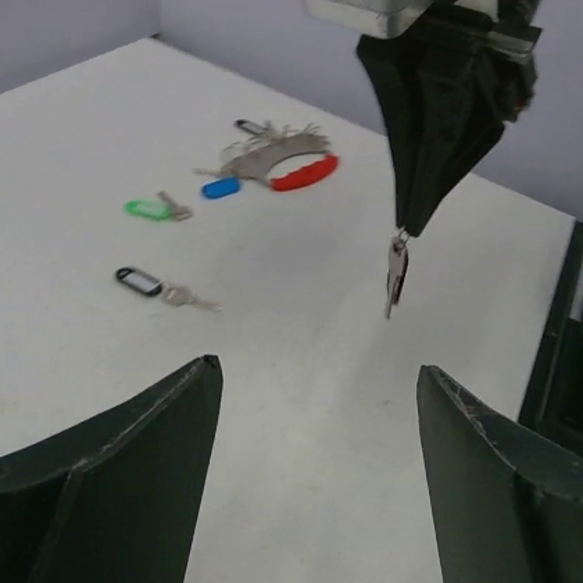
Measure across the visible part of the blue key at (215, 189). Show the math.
Actual size ≈ 5.0 cm
Edges: (201, 194), (241, 181)
Apparent size = √((241 − 201)² + (194 − 181)²) = 42 px
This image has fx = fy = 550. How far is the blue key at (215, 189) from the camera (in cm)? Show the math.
Depth = focal length × actual size ÷ apparent size = 550 × 5.0 ÷ 42 = 65.5 cm
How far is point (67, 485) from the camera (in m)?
0.068
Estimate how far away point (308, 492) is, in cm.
39.6
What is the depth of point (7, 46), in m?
0.661
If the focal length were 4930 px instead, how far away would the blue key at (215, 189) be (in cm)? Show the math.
Depth = focal length × actual size ÷ apparent size = 4930 × 5.0 ÷ 42 = 586.9 cm
